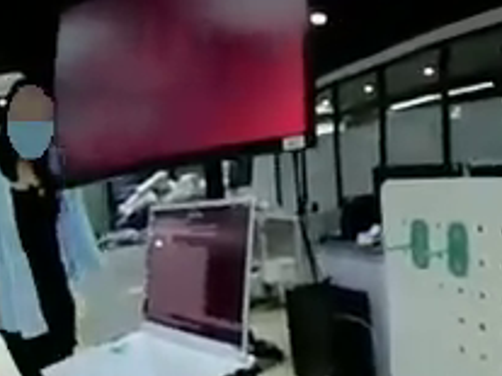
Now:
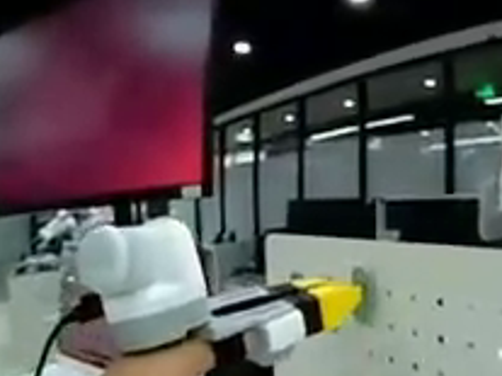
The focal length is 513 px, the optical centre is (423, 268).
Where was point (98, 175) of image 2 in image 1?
[191, 134]
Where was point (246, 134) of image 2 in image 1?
[325, 106]
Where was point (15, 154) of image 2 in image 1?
[98, 122]
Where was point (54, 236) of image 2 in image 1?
[134, 212]
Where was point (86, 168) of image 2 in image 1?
[177, 128]
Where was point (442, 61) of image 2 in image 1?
out of view
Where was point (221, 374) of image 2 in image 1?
[307, 341]
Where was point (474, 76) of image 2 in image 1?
out of view
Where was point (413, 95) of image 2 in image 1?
[493, 62]
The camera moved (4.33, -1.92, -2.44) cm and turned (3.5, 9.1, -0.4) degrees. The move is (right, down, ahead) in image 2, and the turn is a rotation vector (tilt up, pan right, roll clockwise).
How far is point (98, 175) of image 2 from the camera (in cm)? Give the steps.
In image 1: (191, 134)
Lens distortion: too large to triangulate
Estimated depth ~ 61.5 cm
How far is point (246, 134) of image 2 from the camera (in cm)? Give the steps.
In image 1: (325, 106)
Lens distortion: too large to triangulate
Estimated depth ~ 561.9 cm
